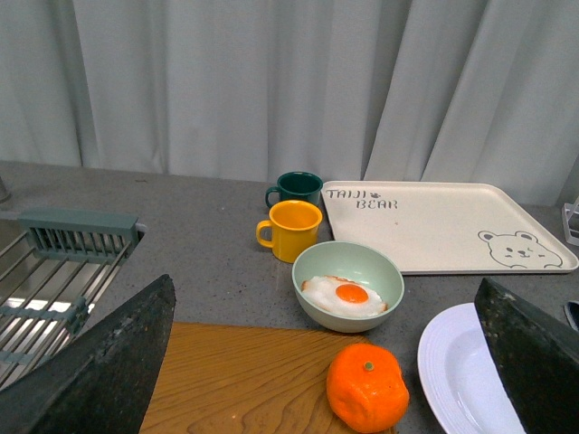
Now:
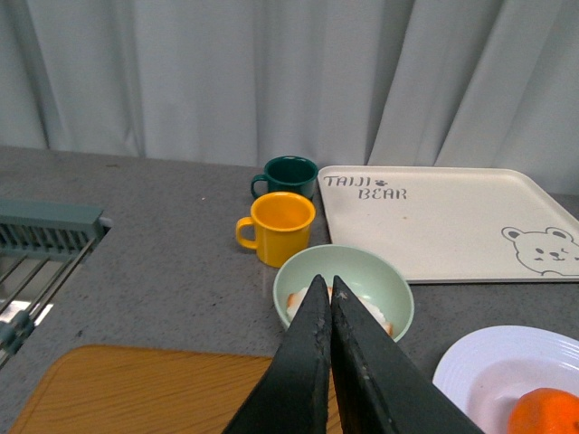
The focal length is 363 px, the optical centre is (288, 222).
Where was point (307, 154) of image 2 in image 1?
[311, 170]
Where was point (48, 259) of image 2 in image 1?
[86, 262]
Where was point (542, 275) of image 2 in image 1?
[511, 268]
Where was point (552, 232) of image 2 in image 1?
[520, 235]
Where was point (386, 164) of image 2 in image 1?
[379, 179]
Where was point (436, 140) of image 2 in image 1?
[422, 159]
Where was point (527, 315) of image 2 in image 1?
hidden
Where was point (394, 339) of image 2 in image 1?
[386, 313]
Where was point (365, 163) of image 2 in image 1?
[362, 178]
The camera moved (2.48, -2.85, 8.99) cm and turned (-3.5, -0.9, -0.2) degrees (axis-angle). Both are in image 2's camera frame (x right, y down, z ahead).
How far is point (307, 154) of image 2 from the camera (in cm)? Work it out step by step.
In image 1: (311, 170)
Lens distortion: small
Without the rotation = (311, 170) rotated by (3.5, 0.9, 0.2) degrees = (317, 147)
Shift in x = 317 - 307 = 10 px
Pixels from centre = 317 - 288 = 29 px
Depth = (focal length * move right - pixels from centre * move ahead) / shift = (363 * 2.48 - 29 * 8.99) / 10 = (900.24 - 260.71) / 10 = 639.53 / 10 = 64.0 cm
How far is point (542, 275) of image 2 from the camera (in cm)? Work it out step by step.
In image 1: (511, 268)
Lens distortion: small
Without the rotation = (511, 268) rotated by (3.5, 0.9, 0.2) degrees = (517, 247)
Shift in y = 247 - 275 = -28 px
Pixels from centre = 247 - 222 = 25 px
Depth = (focal length * move down - pixels from centre * move ahead) / shift = (363 * (-2.85) - 25 * 8.99) / (-28) = (-1034.55 - 224.75) / (-28) = -1259.3 / (-28) = 45.0 cm
